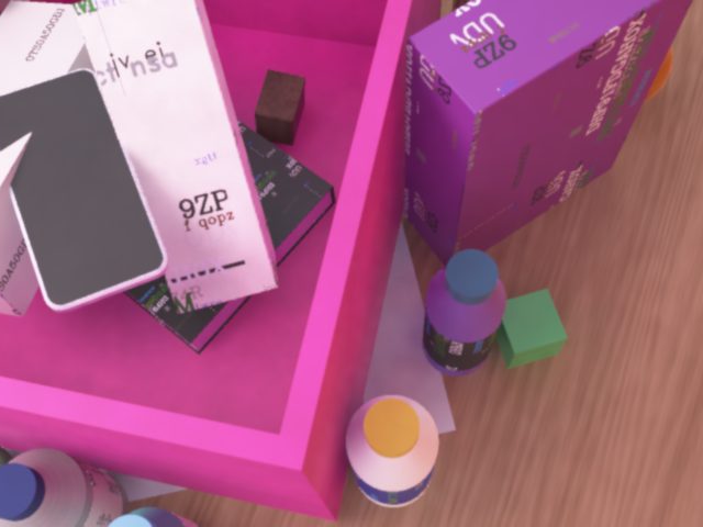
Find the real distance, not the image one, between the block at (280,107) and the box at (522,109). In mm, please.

~239 mm

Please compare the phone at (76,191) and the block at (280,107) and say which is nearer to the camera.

the phone

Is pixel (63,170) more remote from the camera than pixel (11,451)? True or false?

false

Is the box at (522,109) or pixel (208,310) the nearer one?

the box at (522,109)

